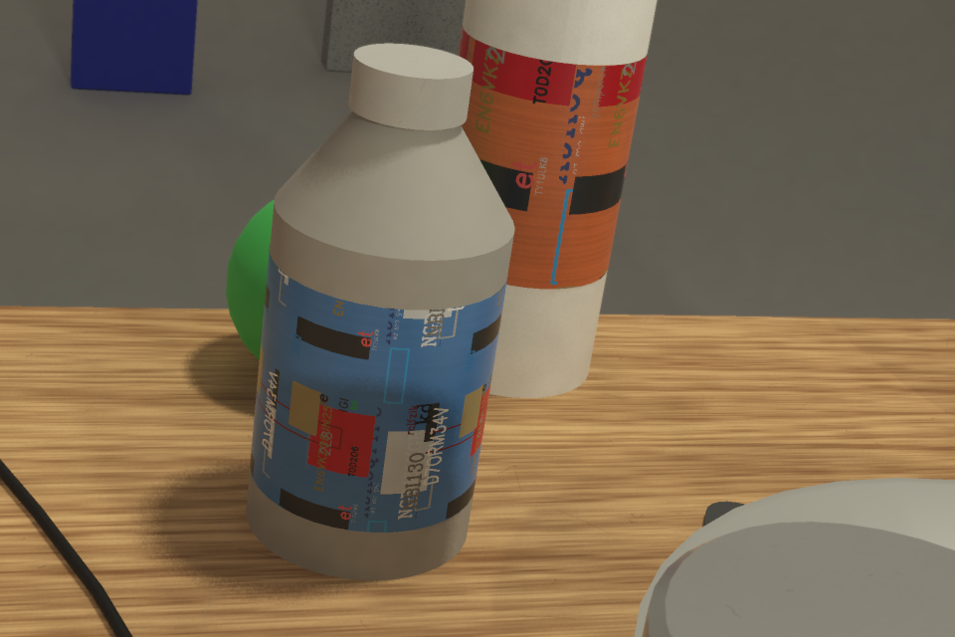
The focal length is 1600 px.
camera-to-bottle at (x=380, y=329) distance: 0.394 meters
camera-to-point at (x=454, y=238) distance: 0.392 meters
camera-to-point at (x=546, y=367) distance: 0.532 meters
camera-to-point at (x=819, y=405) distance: 0.561 meters
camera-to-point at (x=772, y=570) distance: 0.228 meters
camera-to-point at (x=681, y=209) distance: 2.737 meters
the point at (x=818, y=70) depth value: 3.778 meters
